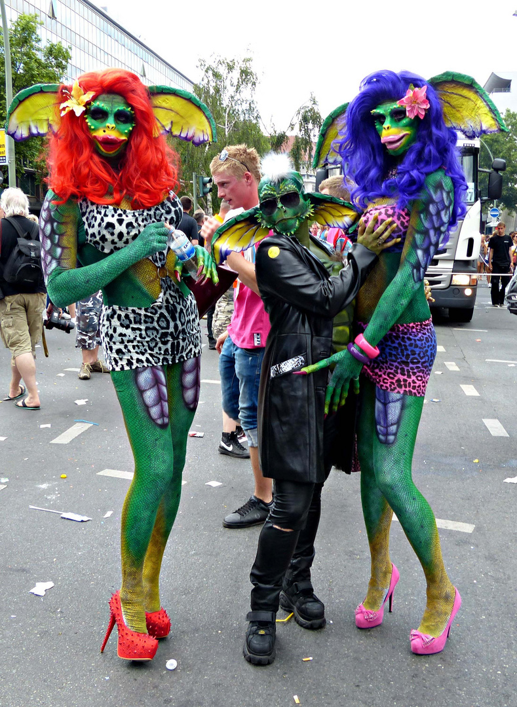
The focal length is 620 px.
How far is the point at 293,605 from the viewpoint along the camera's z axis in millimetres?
2793

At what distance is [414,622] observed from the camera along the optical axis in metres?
2.74

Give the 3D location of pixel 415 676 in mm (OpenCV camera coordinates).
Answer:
(597, 1228, 2373)

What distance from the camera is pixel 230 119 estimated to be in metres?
33.8

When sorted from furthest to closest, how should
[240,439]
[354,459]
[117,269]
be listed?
[240,439] → [354,459] → [117,269]

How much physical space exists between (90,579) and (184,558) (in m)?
0.50

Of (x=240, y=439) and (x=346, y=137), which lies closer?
(x=346, y=137)

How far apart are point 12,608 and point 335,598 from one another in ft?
4.82

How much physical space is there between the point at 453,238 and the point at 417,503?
932 cm

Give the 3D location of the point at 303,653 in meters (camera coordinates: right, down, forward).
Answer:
(0.18, 1.21, 2.52)

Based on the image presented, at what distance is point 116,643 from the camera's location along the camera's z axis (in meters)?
2.57

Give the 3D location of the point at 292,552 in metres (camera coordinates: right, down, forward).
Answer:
(0.13, 0.78, 2.46)

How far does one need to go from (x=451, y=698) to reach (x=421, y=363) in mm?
1227

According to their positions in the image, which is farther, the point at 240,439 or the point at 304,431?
the point at 240,439

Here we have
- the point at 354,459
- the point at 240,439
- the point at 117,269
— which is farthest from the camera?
the point at 240,439

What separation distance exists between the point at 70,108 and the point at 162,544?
175 cm

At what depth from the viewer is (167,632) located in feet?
8.52

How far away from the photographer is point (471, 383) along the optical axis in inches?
288

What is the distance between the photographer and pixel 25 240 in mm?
5980

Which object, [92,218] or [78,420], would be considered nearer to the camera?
[92,218]

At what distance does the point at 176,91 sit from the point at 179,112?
9 cm

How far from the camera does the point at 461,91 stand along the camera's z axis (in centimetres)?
249

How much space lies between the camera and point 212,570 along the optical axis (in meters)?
3.18
